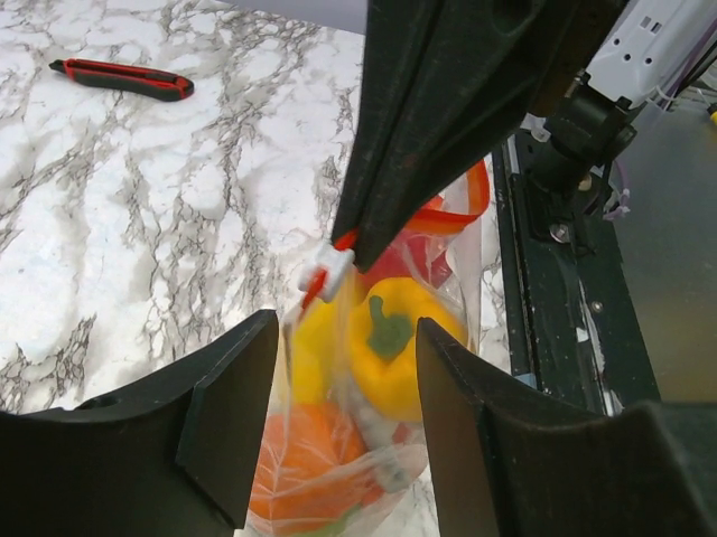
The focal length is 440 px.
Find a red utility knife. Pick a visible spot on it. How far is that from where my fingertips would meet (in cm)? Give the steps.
Where the fingertips would meet: pixel (342, 329), depth ≈ 14.9 cm
Red utility knife: pixel (123, 78), depth ≈ 51.7 cm
Forward = object depth − fingertip depth = 51.7 − 14.9 = 36.8 cm
Right of the fingertips ≈ -27.7 cm
Down from the fingertips ≈ -25.1 cm
Total distance = √(forward² + right² + down²) = √(36.8² + (-27.7)² + (-25.1)²) = 52.5 cm
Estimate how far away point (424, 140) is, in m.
0.11
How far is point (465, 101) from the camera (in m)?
0.11
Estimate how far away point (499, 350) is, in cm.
42.2
